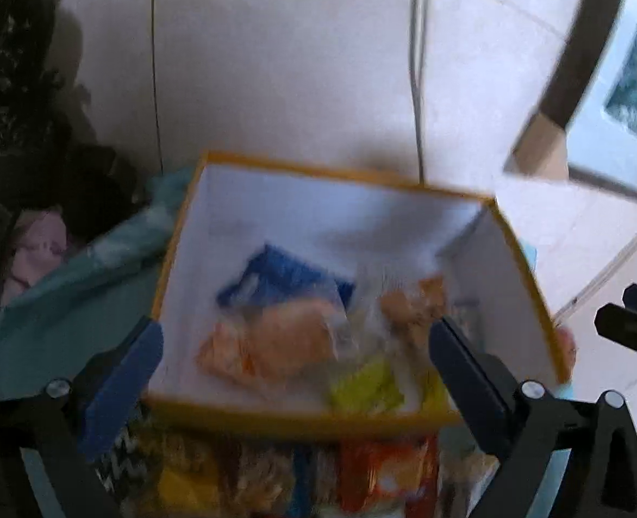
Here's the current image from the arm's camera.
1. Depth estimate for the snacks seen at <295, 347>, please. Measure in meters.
Somewhere near 0.261 m.
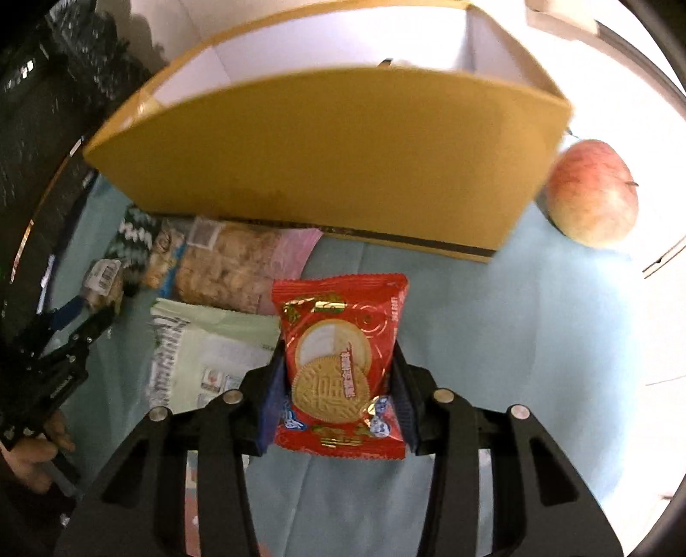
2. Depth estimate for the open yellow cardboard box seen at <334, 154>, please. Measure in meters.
Somewhere near 0.101 m.
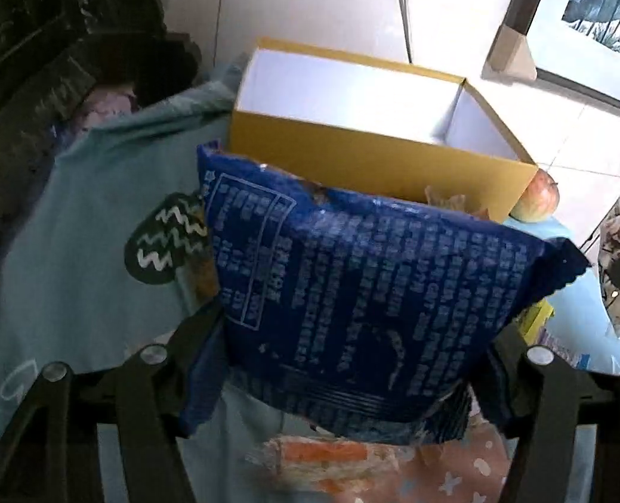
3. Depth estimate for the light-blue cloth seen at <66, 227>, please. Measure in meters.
Somewhere near 0.321 m.
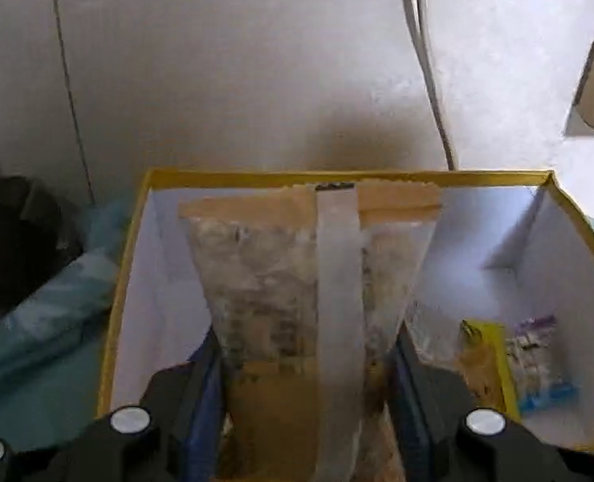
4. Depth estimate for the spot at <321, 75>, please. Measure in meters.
Somewhere near 0.381 m.
